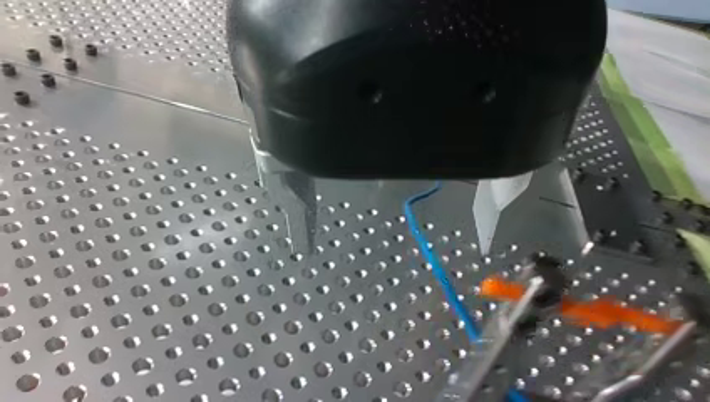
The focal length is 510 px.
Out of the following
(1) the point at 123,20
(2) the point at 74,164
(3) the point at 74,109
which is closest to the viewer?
(2) the point at 74,164

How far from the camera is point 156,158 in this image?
1.131ft

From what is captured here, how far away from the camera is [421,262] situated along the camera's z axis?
0.322 m

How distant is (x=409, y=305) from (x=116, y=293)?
0.156m

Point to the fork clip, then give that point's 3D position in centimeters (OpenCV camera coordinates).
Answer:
(538,293), at (2.9, 1.2, 8.2)

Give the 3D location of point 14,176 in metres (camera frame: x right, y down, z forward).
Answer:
(-0.207, -0.024, 0.304)

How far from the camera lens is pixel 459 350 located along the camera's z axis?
27.7 centimetres

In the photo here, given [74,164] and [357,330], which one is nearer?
[357,330]

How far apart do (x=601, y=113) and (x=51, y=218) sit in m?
0.527

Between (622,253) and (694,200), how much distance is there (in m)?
0.147

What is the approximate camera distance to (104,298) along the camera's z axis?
10.05 inches

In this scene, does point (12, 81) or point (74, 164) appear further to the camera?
point (12, 81)

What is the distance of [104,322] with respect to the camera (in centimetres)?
24.5

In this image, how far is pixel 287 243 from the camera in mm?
312

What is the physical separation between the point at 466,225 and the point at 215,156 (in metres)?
0.184

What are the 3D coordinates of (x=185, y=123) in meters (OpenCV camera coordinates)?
(-0.132, -0.070, 0.382)

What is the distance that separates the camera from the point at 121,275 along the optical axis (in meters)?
0.267

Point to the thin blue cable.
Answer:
[436, 258]

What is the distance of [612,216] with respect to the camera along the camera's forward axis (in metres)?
0.400
